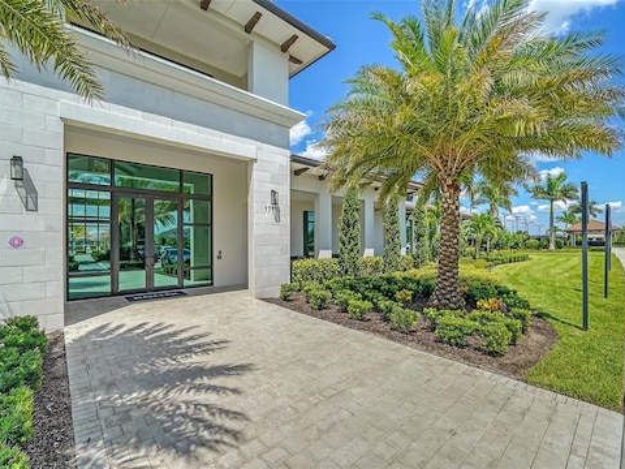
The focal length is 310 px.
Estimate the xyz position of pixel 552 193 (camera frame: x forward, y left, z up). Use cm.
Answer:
(3841, -2990, 510)

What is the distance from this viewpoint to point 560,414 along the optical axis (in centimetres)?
352

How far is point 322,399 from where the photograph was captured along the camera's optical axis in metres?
3.85

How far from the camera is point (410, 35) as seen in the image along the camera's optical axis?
23.0 feet

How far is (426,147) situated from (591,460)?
6.16 metres

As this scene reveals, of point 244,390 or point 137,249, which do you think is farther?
point 137,249

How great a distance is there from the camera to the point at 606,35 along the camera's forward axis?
5.98 m

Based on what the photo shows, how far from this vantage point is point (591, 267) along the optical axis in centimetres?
1917

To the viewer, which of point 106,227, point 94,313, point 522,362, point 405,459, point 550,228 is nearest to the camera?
point 405,459

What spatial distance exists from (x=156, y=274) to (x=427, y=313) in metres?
8.59

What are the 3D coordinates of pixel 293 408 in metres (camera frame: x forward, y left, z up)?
(3.65, 0.22, -2.01)

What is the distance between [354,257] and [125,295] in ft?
26.6

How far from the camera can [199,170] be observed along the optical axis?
448 inches

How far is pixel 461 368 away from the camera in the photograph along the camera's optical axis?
4.75 metres

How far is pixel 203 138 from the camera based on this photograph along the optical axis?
8.61m

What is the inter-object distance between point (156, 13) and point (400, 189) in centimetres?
874

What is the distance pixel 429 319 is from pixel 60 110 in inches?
351

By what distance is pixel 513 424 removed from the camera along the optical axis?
11.0 ft

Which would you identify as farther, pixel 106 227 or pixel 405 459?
pixel 106 227

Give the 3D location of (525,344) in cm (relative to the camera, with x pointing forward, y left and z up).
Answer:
(568, -391, -202)

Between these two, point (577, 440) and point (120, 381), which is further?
point (120, 381)

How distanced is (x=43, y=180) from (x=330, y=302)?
23.2 feet

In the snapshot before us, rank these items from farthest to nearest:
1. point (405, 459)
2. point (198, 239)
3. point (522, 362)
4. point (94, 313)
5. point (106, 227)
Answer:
1. point (198, 239)
2. point (106, 227)
3. point (94, 313)
4. point (522, 362)
5. point (405, 459)
